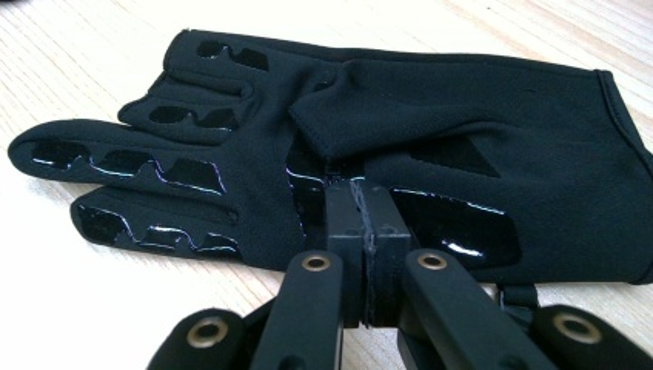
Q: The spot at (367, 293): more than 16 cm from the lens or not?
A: No.
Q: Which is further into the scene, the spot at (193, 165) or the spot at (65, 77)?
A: The spot at (65, 77).
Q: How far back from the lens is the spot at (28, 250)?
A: About 11.1 cm.
